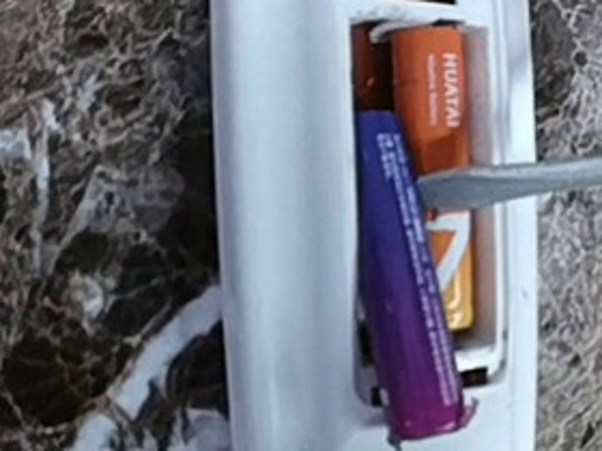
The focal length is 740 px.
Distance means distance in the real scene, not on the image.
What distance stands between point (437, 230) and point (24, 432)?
65 millimetres

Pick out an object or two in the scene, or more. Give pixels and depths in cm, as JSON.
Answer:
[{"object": "white remote control", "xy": [297, 359], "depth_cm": 9.1}]

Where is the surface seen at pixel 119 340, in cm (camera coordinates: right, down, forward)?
(-2.6, 1.6, 10.2)

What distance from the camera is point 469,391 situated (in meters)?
0.10

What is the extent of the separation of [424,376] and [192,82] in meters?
0.05

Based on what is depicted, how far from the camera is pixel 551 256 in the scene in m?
0.13

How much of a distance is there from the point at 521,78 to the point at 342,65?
0.100 ft

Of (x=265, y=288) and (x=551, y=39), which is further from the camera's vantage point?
(x=551, y=39)

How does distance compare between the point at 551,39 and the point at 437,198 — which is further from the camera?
the point at 551,39

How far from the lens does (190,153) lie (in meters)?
0.10

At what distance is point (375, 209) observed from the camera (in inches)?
3.67

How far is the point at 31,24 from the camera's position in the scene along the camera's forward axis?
9.5 centimetres

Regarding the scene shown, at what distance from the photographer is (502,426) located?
105 millimetres

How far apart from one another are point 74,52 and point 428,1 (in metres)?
0.05

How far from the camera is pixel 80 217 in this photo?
0.327 ft

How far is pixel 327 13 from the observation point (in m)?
0.09

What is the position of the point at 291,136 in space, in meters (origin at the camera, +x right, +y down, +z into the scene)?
(-0.001, -0.011, 0.090)
